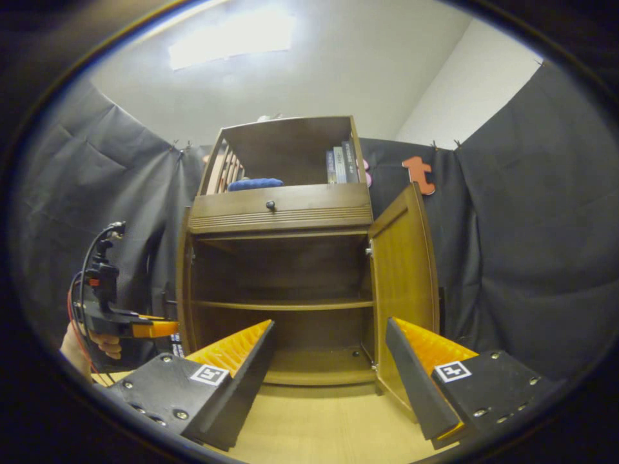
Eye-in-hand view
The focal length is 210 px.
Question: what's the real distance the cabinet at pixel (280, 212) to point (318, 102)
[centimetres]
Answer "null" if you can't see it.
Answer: approximately 199.7 centimeters

